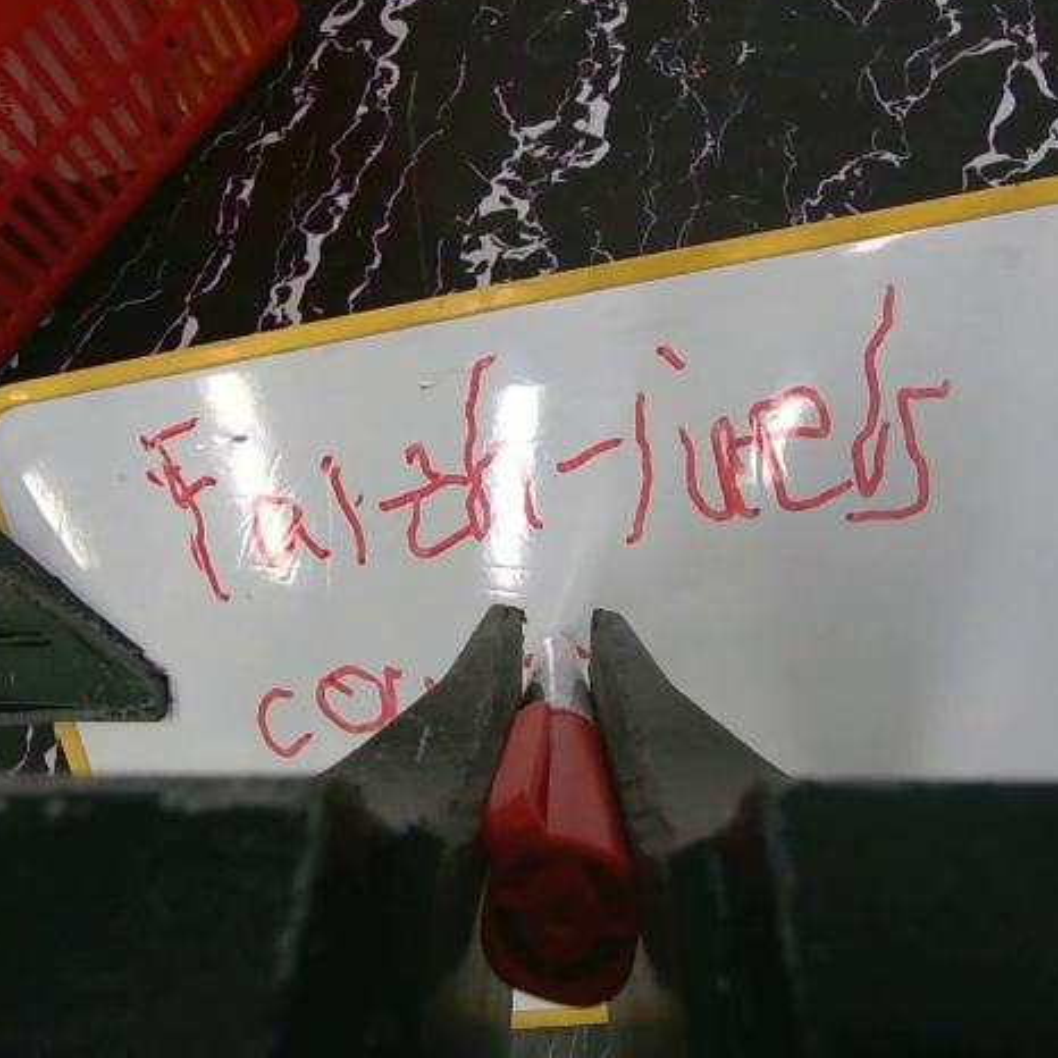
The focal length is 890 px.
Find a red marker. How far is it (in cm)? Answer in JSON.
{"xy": [559, 909], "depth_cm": 7.3}
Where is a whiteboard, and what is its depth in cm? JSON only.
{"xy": [847, 455], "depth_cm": 21.7}
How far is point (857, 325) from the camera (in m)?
0.210
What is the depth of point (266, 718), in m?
0.252
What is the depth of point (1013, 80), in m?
0.411
